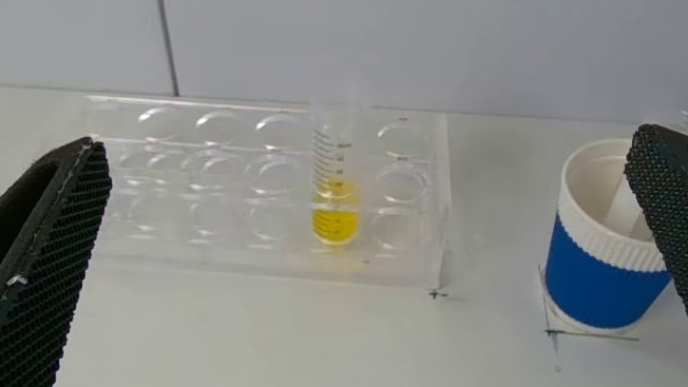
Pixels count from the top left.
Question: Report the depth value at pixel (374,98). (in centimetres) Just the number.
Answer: 53.6

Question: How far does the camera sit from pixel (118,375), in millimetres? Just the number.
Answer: 369

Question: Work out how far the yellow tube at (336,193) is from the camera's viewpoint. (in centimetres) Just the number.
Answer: 39.0

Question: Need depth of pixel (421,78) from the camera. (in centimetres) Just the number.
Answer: 52.1

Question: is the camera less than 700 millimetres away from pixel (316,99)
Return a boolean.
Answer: true

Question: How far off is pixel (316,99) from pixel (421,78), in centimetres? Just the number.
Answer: 8.4

